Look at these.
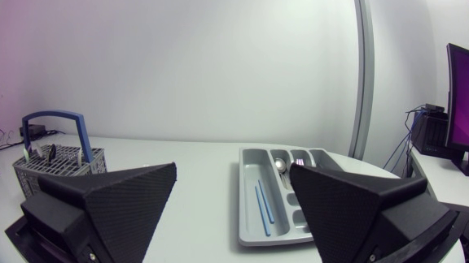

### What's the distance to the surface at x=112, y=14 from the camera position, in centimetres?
~62.3 centimeters

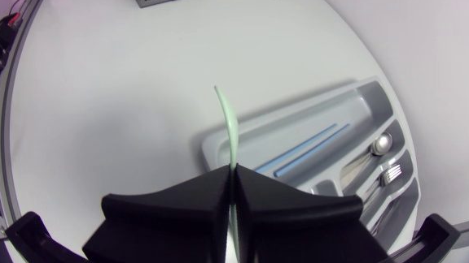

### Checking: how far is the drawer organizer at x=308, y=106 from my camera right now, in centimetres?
~20.5 centimeters

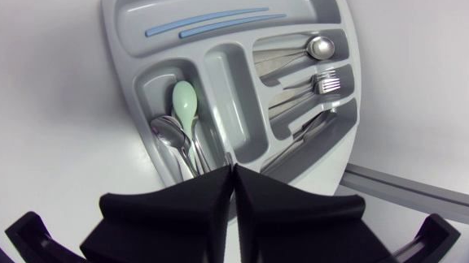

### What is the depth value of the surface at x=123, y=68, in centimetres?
~12.5 centimeters

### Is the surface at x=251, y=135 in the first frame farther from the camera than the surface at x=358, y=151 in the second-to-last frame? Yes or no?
yes

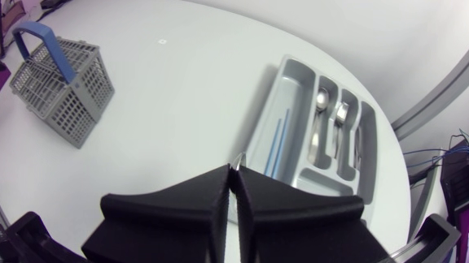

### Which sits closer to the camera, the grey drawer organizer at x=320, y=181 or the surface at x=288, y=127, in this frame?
the grey drawer organizer at x=320, y=181

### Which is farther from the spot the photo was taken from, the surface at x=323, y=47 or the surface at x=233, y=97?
the surface at x=323, y=47

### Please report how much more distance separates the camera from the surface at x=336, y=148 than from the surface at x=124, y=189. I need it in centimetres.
~11.3 centimeters

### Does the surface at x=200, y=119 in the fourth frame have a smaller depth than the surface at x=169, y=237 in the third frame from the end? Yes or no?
no

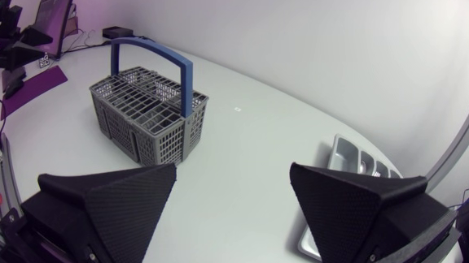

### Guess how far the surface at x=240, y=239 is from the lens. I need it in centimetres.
~27.2 centimeters

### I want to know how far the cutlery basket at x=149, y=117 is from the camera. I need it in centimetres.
~27.9 centimeters

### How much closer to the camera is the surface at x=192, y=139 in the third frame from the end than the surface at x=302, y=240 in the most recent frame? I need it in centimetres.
6.2 centimeters

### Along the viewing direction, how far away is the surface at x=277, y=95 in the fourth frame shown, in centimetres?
~39.5 centimeters

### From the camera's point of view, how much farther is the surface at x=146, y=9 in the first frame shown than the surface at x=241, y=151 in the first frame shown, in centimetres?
~9.9 centimeters

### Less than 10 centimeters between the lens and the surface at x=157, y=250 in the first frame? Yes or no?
no

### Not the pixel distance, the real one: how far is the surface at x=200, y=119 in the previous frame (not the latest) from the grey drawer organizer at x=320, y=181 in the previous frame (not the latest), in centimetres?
~24.4 centimeters

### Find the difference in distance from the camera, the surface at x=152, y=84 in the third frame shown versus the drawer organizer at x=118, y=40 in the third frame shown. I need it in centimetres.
~5.0 centimeters

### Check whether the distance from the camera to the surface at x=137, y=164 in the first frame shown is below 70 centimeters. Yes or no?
yes

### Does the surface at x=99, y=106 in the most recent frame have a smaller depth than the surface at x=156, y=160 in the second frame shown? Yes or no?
no

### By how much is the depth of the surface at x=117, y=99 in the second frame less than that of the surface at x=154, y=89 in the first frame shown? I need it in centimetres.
55.3 centimeters

